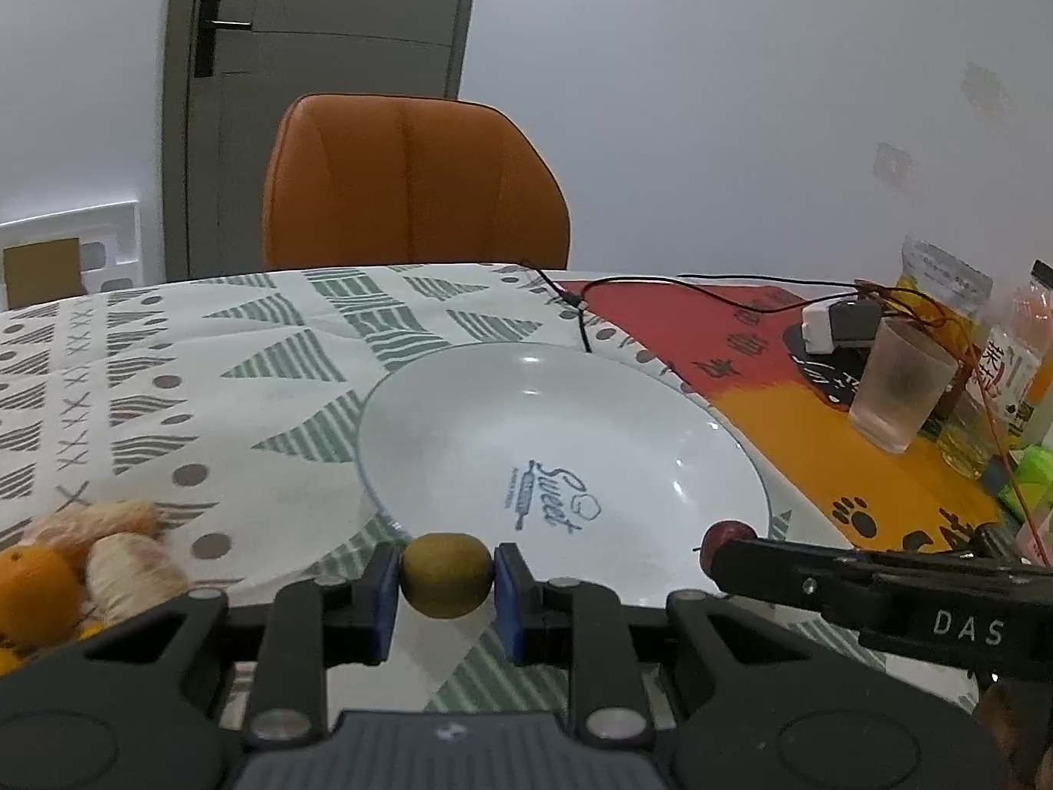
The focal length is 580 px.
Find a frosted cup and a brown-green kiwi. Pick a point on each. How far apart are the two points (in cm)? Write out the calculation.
Frosted cup: at (906, 385), depth ≈ 36.5 cm
Brown-green kiwi: at (446, 574), depth ≈ 13.2 cm
Offset across the image ≈ 38.6 cm
Depth offset = 36.5 - 13.2 = 23.3 cm
Total distance = √(offset across the image² + depth offset²) = √(38.6² + 23.3²) = 45.1 cm
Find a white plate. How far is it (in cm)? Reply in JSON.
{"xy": [610, 408], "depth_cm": 33.0}
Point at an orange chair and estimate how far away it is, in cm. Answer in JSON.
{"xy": [413, 185], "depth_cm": 76.9}
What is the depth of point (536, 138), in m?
1.30
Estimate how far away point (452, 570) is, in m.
0.13
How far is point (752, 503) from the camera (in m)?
0.25
